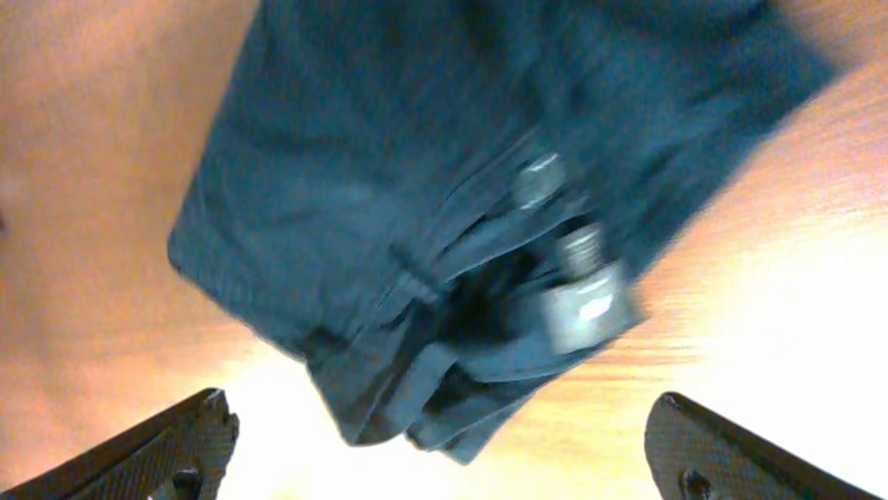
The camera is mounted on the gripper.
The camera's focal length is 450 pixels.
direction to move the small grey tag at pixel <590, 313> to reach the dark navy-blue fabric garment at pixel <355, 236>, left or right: left
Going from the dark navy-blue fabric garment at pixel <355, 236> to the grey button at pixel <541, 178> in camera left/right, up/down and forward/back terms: 4.2 in to the right, 1.1 in up and 2.1 in back.
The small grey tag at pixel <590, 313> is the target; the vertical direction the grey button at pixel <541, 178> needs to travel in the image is down.
